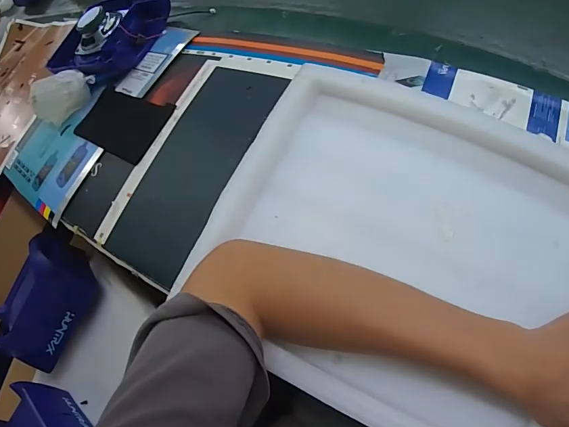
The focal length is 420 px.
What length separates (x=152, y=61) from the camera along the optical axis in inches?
23.71

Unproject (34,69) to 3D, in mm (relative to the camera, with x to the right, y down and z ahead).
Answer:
(-578, -353, 799)

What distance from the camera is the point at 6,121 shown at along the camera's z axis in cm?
75.0

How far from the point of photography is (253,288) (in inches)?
11.78

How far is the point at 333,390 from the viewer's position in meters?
0.299

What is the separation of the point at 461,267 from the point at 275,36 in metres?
0.391

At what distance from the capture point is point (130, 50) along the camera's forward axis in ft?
2.005

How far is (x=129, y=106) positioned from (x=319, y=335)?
0.624 meters

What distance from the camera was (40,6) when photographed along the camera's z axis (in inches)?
43.48

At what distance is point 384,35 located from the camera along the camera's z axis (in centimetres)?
47.6

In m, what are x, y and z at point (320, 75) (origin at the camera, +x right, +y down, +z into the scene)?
(0.037, -0.144, 0.413)

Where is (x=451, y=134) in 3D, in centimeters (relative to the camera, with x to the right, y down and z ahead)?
(15.5, -7.7, 36.4)

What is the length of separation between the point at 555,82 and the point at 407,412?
389 mm

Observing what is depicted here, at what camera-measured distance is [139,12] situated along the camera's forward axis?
2.049 feet

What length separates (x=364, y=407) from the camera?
28.5cm
